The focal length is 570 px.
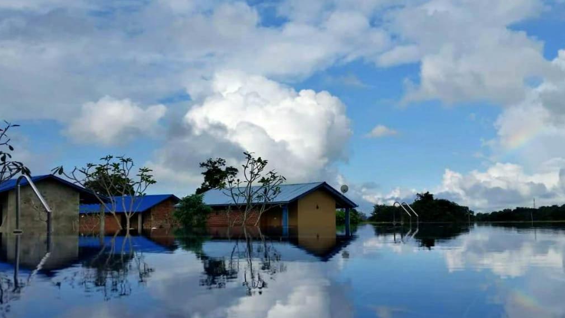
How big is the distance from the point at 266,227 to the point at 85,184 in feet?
42.0

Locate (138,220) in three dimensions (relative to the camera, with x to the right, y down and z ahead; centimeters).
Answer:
(-1205, 511, 4756)

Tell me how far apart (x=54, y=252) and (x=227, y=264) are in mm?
5645

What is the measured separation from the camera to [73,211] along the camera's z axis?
33.6m

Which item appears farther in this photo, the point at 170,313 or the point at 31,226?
the point at 31,226

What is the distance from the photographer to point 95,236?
26167 millimetres

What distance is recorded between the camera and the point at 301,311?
589 centimetres

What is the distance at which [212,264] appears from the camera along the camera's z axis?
10.9m

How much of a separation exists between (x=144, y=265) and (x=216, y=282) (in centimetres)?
314

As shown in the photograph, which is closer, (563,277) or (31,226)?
(563,277)

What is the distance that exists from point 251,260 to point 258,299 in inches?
203

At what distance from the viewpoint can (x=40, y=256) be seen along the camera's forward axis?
1277 cm

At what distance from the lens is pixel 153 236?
2577 cm

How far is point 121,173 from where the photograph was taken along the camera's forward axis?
38119 millimetres

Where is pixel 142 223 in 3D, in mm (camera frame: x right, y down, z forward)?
(-11652, 5363, 47268)

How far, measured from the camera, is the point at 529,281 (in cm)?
818

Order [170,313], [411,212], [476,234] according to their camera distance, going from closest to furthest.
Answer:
[170,313]
[476,234]
[411,212]

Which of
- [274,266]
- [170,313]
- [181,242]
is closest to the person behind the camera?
[170,313]

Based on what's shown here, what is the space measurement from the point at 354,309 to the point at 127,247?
12.3m

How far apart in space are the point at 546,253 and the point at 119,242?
14.0 m

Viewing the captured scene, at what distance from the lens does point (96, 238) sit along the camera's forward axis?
78.7 ft

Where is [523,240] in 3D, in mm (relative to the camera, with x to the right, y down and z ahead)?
(8537, 2878, 19929)

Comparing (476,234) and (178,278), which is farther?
(476,234)
